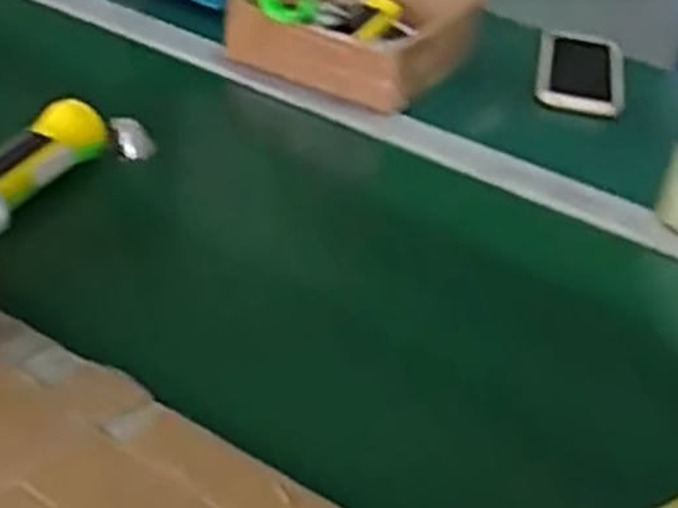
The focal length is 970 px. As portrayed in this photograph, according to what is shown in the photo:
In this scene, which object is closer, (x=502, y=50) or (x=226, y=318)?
(x=226, y=318)

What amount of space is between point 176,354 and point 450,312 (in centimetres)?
27.9

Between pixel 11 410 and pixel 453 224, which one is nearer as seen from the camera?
pixel 11 410

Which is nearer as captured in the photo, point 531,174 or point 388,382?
point 531,174

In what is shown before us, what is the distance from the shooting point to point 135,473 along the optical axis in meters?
0.575

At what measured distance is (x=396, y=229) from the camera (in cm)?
93.7

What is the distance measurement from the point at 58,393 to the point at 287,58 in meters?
0.465

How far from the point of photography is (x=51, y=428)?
59.6 cm

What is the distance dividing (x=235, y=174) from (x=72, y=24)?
28.9 centimetres

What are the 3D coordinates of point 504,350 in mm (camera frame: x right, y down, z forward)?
(168, 99, 995)

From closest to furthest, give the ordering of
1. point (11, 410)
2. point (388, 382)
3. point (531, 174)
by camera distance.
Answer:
point (11, 410), point (531, 174), point (388, 382)

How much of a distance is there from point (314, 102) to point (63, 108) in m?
0.248

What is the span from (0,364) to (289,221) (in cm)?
35.8

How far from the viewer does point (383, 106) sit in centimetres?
96.5

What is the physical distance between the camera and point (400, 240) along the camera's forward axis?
941 millimetres

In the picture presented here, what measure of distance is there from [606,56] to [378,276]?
0.379 metres

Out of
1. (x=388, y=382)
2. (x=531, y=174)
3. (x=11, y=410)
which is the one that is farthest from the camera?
(x=388, y=382)

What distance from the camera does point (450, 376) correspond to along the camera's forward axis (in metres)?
0.997

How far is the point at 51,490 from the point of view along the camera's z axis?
1.841 ft

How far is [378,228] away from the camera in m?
0.937

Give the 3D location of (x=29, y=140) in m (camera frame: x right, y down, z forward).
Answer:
(-0.260, -0.095, 0.821)

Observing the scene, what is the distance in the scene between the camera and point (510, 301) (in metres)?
0.979

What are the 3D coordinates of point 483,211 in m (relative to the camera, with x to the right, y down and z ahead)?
(0.137, -0.039, 0.941)
